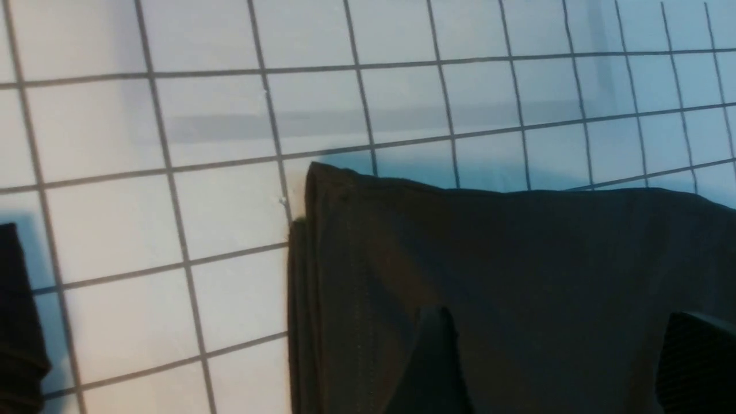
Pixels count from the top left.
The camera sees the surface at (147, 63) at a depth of 8.3 in.
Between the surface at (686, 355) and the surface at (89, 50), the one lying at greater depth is the surface at (89, 50).
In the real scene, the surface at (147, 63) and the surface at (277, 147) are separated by 2.4 in, point to point.
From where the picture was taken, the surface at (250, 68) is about 9.0 in away.
